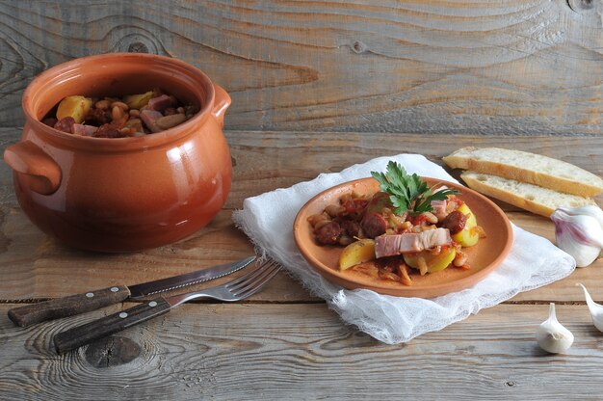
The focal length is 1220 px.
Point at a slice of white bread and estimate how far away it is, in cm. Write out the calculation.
Pixel: (522, 193)
Edges: (460, 177), (595, 203)
Size in pixels = √((595 - 460)² + (203 - 177)²) = 137 px
Physical size ≈ 13.6 cm
Distance from the camera = focal length · physical size / size in pixels = 1220 · 13.6 / 137 = 121.1 cm
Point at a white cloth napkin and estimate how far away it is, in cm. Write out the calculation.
Pixel: (386, 307)
Edges: (236, 224), (565, 276)
Size in pixels = √((565 - 236)² + (276 - 224)²) = 333 px
Physical size ≈ 29.2 cm
Distance from the camera = focal length · physical size / size in pixels = 1220 · 29.2 / 333 = 107.0 cm
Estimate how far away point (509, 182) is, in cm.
123.0
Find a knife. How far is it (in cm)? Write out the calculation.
Pixel: (117, 295)
Edges: (11, 318), (253, 258)
Size in pixels = √((253 - 11)² + (318 - 258)²) = 249 px
Physical size ≈ 20.8 cm
Distance from the camera = focal length · physical size / size in pixels = 1220 · 20.8 / 249 = 101.9 cm
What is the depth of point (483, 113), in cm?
139.9
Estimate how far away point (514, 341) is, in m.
0.998
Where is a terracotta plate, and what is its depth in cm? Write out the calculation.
Pixel: (420, 283)
Edges: (295, 239), (509, 249)
Size in pixels = √((509 - 295)² + (249 - 239)²) = 214 px
Physical size ≈ 18.9 cm
Distance from the camera = focal length · physical size / size in pixels = 1220 · 18.9 / 214 = 107.7 cm
